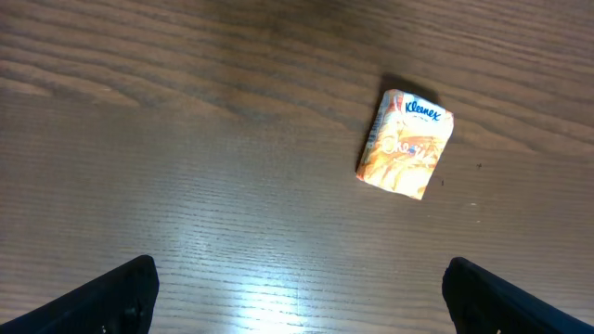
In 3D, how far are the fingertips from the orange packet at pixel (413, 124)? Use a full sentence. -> Measured at the fingertips, my distance to the orange packet at pixel (413, 124) is 17.0 cm.
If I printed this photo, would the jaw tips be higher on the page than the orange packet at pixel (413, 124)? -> No.
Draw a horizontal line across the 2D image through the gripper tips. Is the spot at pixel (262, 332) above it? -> No.
